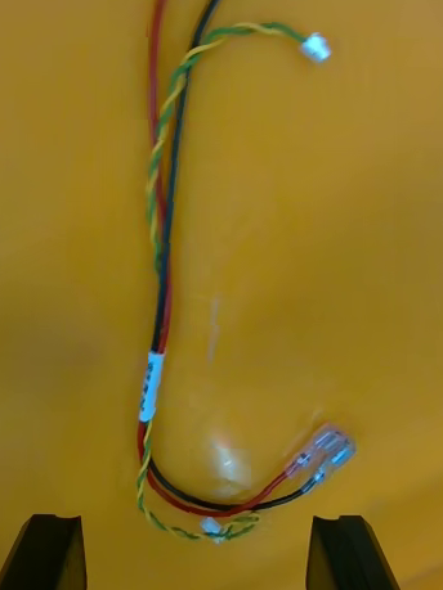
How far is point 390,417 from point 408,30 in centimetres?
10.8

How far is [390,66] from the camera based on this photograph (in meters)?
0.117

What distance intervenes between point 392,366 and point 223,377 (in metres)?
0.050

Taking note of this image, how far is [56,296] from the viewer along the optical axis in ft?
0.446

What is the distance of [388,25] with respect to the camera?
0.113m

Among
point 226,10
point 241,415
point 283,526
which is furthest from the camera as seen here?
point 283,526

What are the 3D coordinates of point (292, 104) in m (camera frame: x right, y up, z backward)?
(0.017, 0.045, -0.119)

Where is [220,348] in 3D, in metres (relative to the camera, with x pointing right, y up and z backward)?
(0.000, -0.015, -0.146)

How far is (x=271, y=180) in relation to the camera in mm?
126

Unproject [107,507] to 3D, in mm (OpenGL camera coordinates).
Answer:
(-38, -71, -169)

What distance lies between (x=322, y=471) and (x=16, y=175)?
126mm

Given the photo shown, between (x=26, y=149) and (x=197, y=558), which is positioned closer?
(x=26, y=149)

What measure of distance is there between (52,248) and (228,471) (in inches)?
3.54

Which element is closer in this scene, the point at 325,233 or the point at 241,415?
the point at 325,233

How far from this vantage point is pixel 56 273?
0.436 ft

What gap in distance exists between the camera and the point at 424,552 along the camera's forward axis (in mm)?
187

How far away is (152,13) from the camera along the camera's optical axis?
0.109 m

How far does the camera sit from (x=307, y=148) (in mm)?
124

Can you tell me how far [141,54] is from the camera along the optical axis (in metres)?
0.112

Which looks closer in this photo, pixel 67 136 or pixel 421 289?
pixel 67 136

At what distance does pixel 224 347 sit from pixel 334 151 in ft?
0.199

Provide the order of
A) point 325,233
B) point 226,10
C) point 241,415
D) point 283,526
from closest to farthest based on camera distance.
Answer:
point 226,10
point 325,233
point 241,415
point 283,526

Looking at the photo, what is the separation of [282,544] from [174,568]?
40mm
